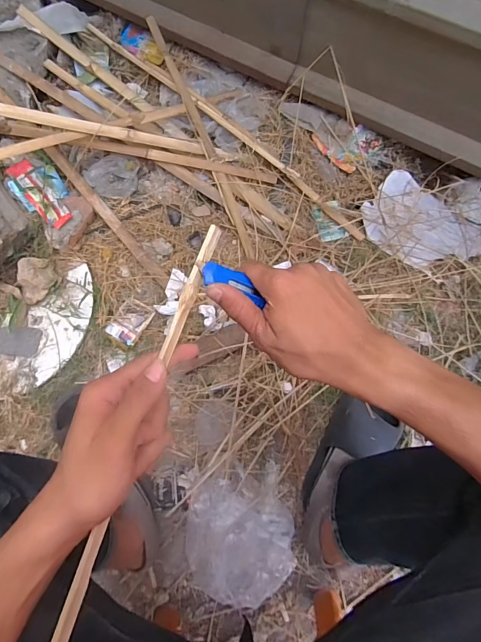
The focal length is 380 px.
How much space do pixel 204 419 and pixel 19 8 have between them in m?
1.139

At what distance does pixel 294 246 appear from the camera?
850 millimetres

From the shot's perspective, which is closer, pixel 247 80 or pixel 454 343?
pixel 454 343

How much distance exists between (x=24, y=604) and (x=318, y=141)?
0.954 metres

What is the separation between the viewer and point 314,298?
31.3 cm

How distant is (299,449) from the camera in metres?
0.805

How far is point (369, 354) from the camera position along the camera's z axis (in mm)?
306

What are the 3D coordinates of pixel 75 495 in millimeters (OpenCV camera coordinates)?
(-110, 111, 268)

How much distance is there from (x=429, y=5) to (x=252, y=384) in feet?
2.443

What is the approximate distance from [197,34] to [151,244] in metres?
0.582

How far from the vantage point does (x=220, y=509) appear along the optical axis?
0.751 m

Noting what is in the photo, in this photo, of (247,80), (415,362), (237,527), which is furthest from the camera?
(247,80)

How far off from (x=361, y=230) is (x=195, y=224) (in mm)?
383

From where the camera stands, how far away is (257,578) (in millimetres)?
713

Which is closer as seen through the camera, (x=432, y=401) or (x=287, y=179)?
(x=432, y=401)

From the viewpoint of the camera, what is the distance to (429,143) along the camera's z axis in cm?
86.3

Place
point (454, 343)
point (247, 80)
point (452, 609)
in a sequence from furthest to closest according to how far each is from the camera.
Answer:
point (247, 80)
point (454, 343)
point (452, 609)

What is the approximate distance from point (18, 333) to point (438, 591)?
784 millimetres

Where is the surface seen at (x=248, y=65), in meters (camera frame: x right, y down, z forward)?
(0.021, -0.652, 0.884)

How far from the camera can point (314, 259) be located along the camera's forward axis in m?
0.853

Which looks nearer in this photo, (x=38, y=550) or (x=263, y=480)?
(x=38, y=550)

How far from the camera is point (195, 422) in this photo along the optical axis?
2.627 ft

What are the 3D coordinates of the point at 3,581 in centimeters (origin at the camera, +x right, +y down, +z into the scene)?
(-15.5, 16.5, 26.9)
